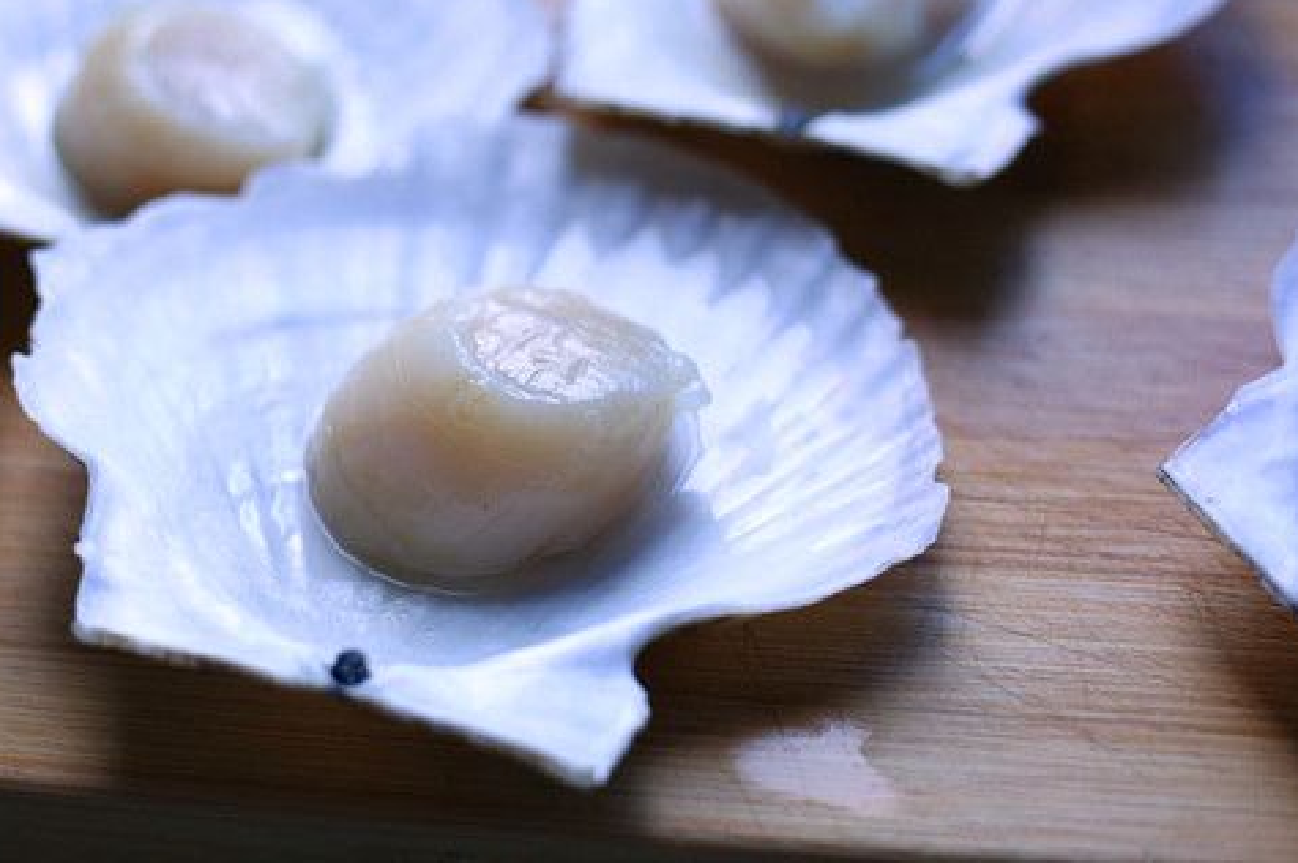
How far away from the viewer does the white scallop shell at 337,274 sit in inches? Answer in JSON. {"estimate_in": 12.3}
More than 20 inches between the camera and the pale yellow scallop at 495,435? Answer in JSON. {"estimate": false}
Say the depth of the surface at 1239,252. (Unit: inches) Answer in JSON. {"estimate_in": 12.5}
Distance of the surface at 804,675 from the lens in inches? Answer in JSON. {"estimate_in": 11.0}
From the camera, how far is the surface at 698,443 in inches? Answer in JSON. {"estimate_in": 11.6}
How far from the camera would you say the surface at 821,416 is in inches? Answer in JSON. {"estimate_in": 11.6}
